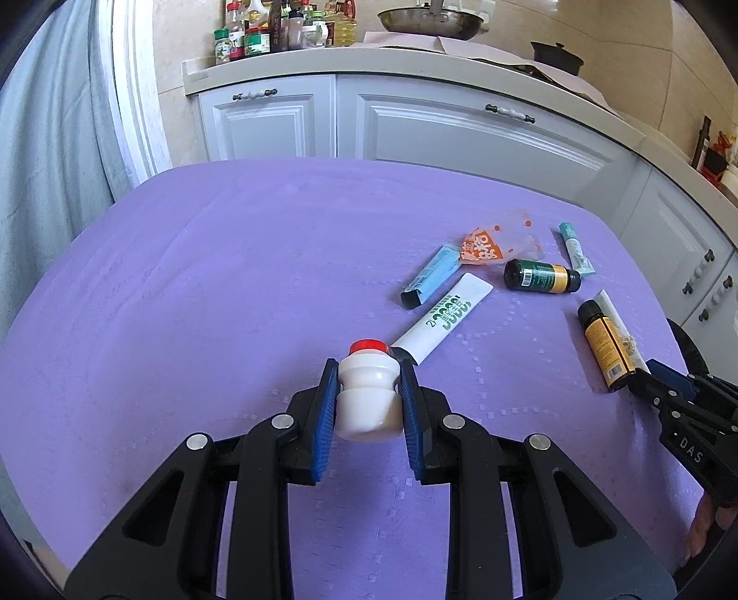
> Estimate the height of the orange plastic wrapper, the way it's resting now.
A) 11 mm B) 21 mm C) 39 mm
C
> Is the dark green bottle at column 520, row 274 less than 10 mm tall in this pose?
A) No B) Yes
A
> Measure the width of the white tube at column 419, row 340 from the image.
18 mm.
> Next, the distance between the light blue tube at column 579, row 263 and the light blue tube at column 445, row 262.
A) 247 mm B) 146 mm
B
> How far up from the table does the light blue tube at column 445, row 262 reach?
17 mm.
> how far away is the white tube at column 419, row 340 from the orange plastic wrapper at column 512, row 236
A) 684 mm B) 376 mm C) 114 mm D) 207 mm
C
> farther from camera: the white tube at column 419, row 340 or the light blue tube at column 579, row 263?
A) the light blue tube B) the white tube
A
